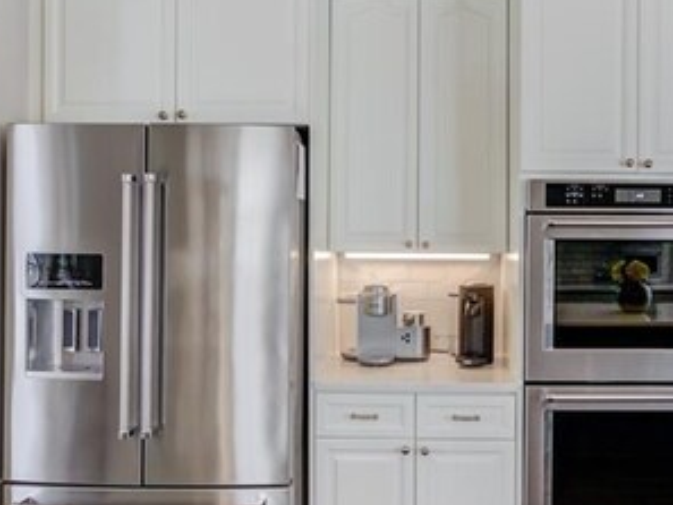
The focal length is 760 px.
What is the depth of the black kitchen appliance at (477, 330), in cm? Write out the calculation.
Edge pixels: (476, 283), (474, 367)
True size ~ 35.1 cm
Apparent size = sqrt((476 - 474)**2 + (367 - 283)**2) = 84 px
Depth = focal length * true size / apparent size = 760 * 35.1 / 84 = 317.6 cm
